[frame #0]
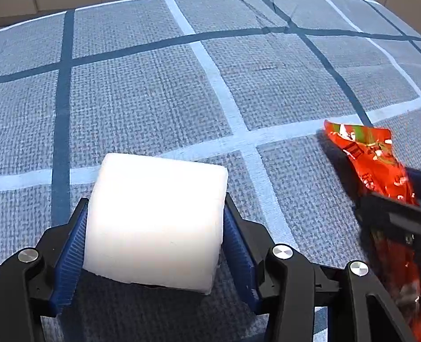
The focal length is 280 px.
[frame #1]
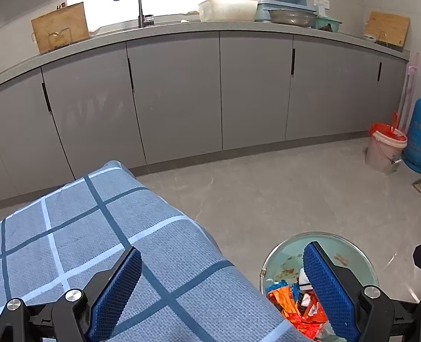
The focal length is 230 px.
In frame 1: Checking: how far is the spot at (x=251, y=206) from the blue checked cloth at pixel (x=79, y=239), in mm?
Close to 845 mm.
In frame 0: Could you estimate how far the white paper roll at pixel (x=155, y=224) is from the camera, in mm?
The depth is 101 mm.
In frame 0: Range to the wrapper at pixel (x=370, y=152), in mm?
The wrapper at pixel (x=370, y=152) sits about 145 mm away.
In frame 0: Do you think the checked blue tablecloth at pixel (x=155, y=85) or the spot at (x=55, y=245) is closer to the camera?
It's the spot at (x=55, y=245).
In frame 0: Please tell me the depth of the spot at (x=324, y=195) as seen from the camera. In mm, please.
The spot at (x=324, y=195) sits about 144 mm away.
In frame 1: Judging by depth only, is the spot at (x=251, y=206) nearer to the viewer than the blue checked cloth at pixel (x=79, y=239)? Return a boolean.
false
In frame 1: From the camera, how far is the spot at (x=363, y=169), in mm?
That's 1253 mm.
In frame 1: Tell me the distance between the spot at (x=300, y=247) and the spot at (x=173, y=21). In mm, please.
Close to 1498 mm.
